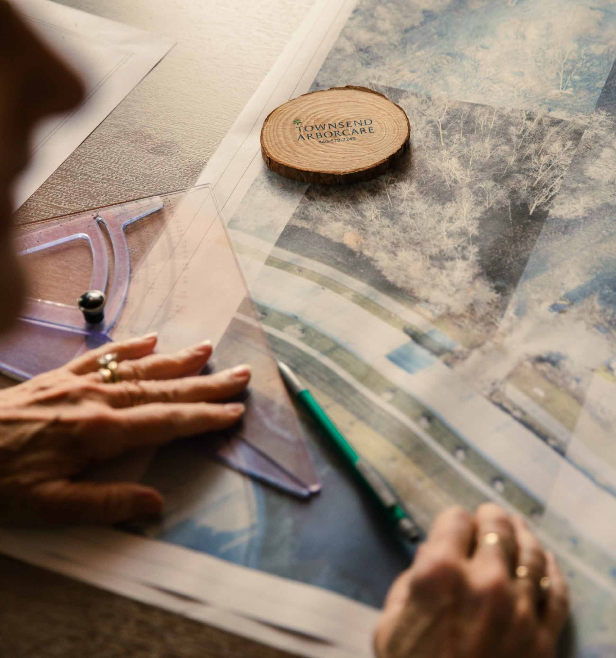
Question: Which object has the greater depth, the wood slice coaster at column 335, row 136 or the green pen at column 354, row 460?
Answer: The wood slice coaster is further away.

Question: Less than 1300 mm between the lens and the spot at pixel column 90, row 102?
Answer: Yes.

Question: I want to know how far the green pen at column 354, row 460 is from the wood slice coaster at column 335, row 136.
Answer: Around 249 mm, point to point.

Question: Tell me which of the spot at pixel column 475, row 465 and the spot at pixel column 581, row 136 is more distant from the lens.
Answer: It would be the spot at pixel column 581, row 136.

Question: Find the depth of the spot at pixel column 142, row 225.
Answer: It's 540 mm away.

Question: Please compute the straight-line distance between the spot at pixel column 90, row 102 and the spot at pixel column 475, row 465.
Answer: Approximately 407 mm.

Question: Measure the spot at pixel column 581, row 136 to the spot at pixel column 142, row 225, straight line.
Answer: It's about 312 mm.

